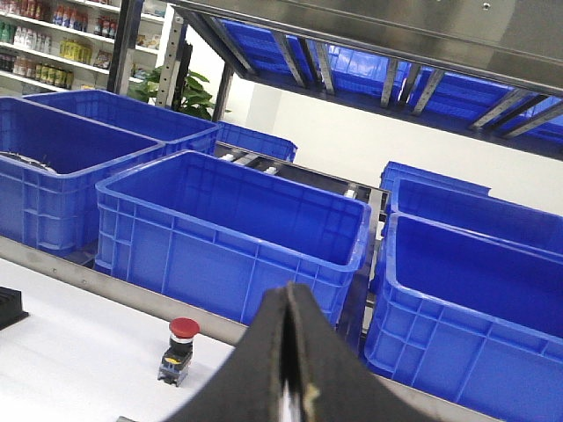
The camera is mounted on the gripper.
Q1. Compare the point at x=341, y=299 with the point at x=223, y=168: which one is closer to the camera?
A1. the point at x=341, y=299

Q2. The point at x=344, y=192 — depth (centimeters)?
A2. 146.0 centimeters

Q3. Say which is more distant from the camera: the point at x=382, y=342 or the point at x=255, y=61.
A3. the point at x=255, y=61

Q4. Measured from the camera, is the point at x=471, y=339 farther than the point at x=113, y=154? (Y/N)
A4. N

